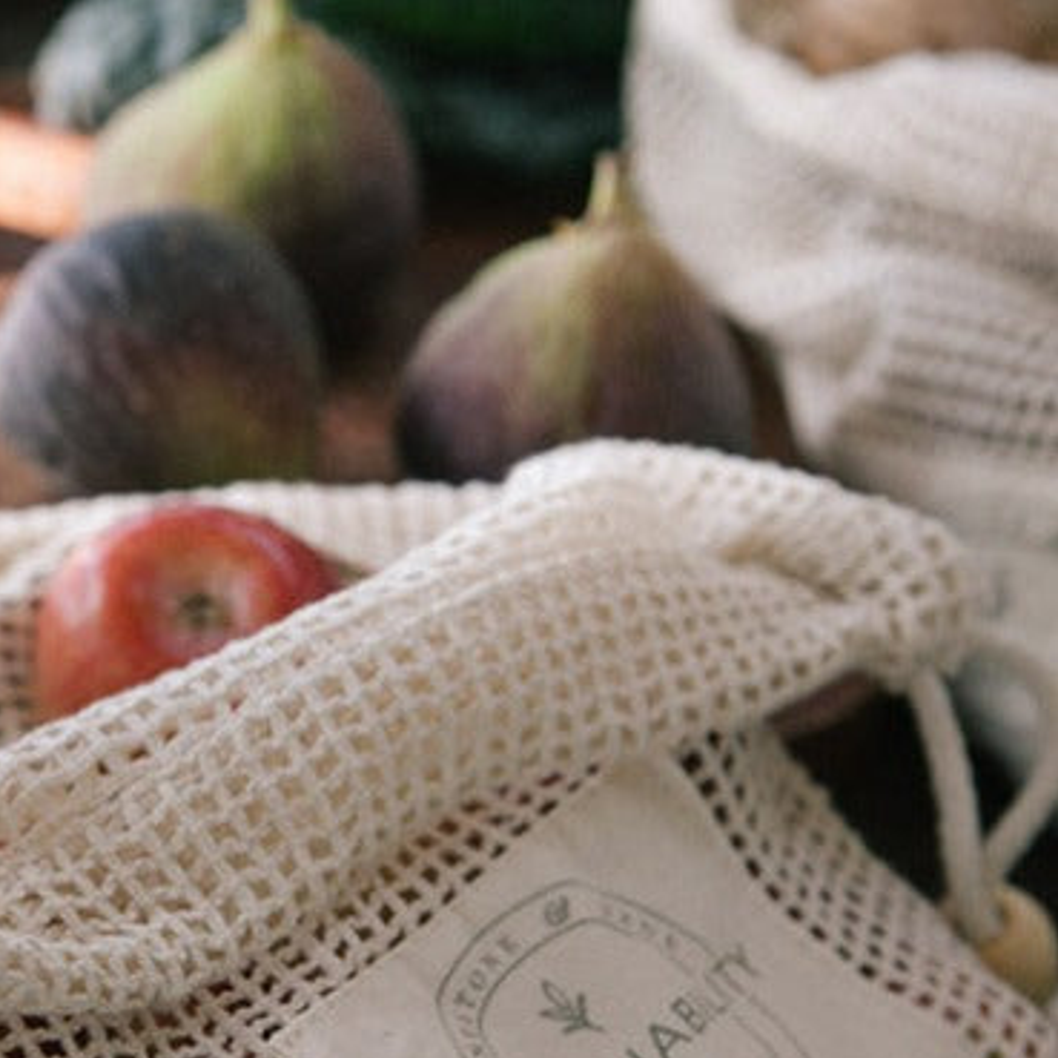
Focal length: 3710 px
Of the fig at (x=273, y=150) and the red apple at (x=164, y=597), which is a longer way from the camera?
The fig.
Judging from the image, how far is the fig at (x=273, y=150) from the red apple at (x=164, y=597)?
14.6 centimeters.
